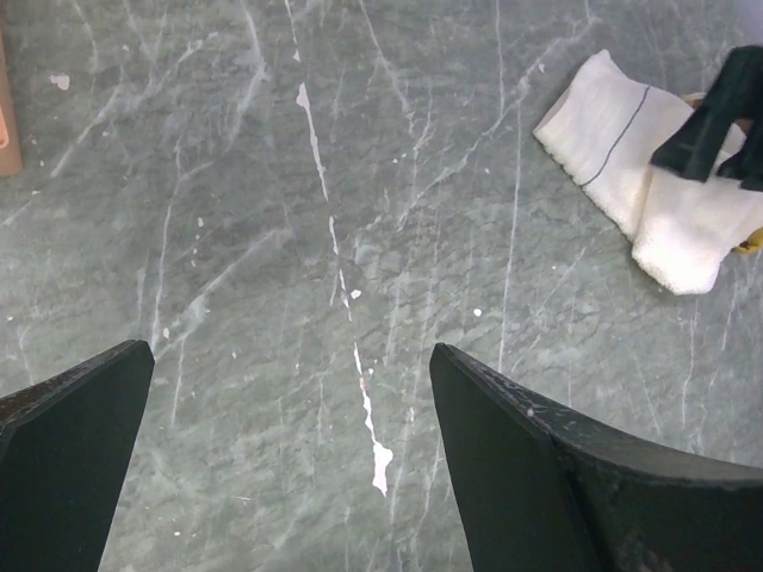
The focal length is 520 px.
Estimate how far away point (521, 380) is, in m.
0.437
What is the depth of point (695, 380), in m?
0.505
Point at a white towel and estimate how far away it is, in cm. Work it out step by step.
Position in the image: (684, 219)
Opposite edges: (568, 90), (730, 250)
Apparent span = √((730 − 568)² + (250 − 90)²) = 228 px
Real span ≈ 22.6 cm
Depth = focal length × real span ÷ apparent span = 520 × 22.6 ÷ 228 = 51.5 cm
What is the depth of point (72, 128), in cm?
35.2
